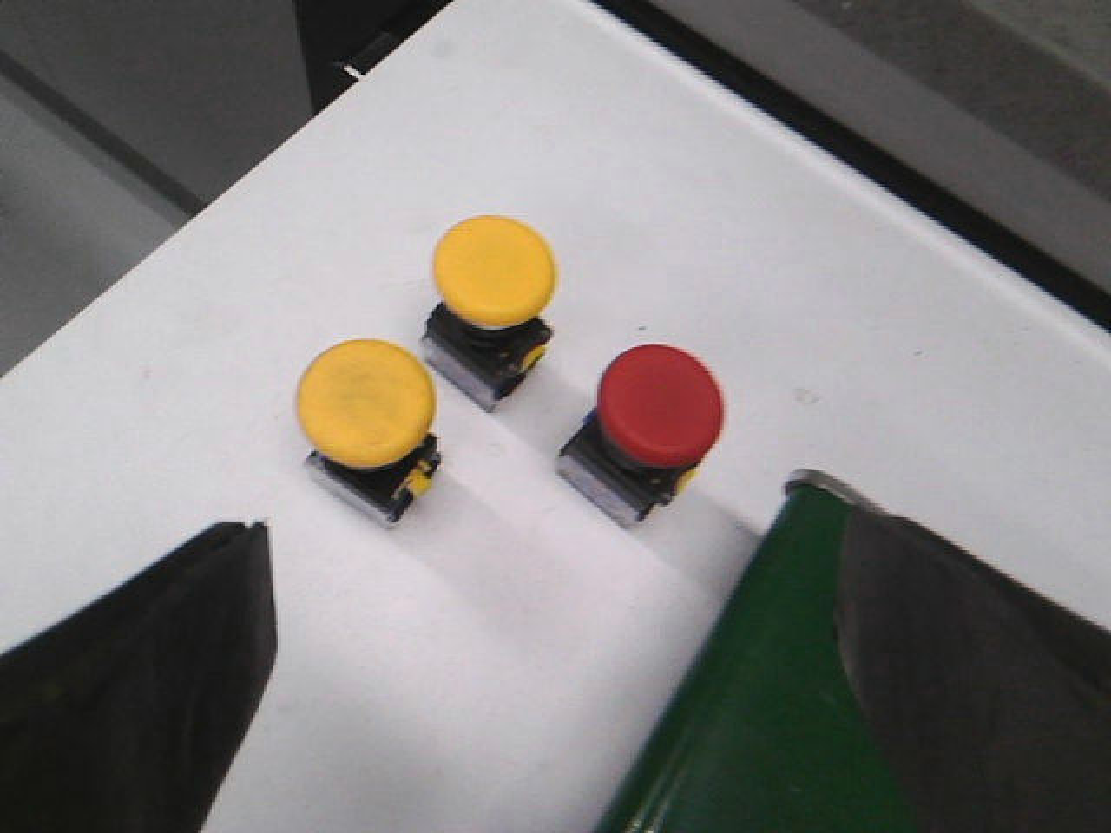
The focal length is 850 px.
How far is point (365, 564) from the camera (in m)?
0.29
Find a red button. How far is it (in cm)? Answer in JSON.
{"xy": [662, 408], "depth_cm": 24.5}
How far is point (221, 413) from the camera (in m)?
0.30
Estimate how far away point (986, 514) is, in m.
0.33
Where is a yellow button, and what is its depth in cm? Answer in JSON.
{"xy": [365, 394], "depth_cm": 23.5}
